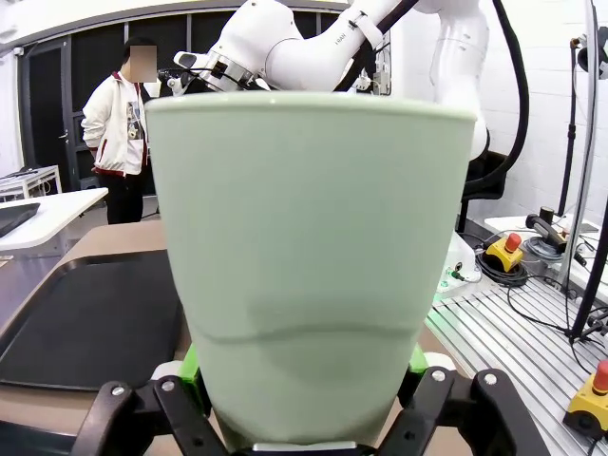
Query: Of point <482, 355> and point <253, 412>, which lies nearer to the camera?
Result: point <253, 412>
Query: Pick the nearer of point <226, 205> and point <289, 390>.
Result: point <226, 205>
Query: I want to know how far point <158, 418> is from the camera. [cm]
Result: 8.7
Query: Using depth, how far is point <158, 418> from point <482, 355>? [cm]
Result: 59.6
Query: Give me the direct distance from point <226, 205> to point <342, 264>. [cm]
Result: 2.6
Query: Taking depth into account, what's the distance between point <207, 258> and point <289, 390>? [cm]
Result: 4.3
